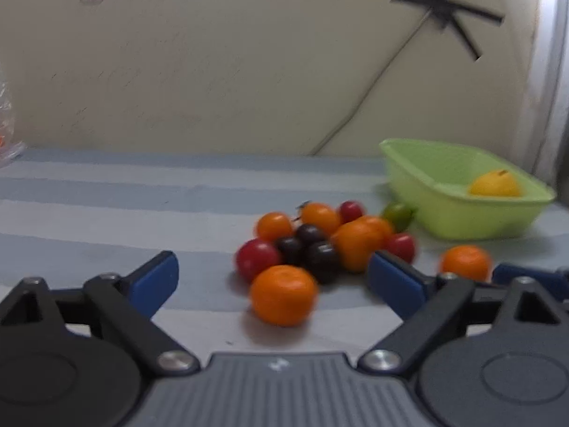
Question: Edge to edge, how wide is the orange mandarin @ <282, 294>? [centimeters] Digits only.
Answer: 4.0

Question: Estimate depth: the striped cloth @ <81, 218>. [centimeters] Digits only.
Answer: 27.9

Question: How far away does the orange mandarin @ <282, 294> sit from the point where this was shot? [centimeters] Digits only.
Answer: 19.0

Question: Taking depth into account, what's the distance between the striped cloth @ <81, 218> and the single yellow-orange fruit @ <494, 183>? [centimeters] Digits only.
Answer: 40.3

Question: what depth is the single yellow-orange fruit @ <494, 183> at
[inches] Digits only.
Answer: 12.3

